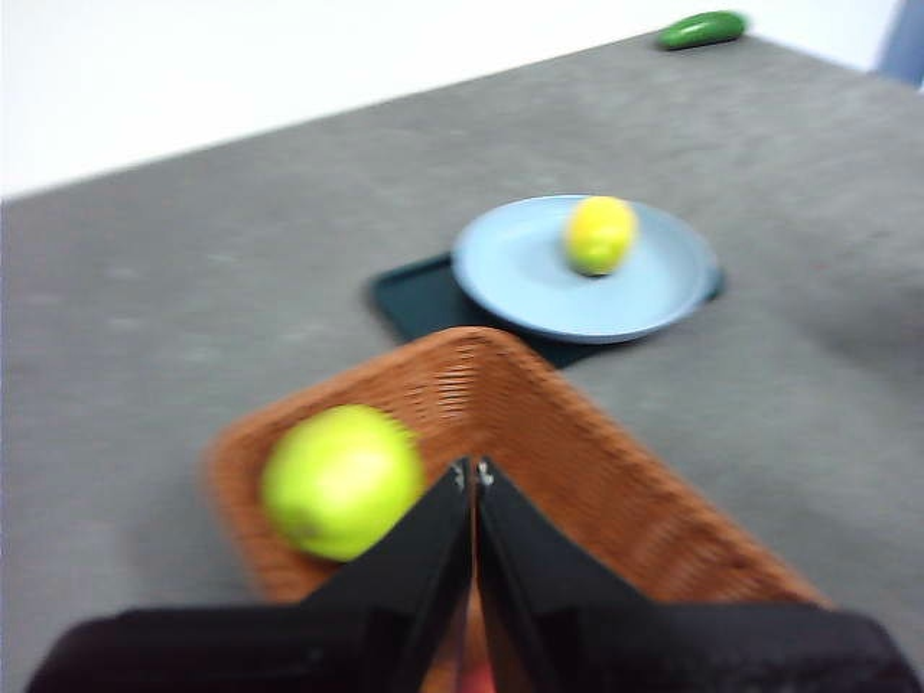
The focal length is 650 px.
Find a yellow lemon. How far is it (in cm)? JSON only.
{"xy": [601, 227], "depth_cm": 52.6}
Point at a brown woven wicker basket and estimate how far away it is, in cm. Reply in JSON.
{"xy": [469, 389], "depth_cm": 43.0}
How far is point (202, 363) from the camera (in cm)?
50.1
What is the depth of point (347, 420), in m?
0.349
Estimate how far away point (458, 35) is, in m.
0.871
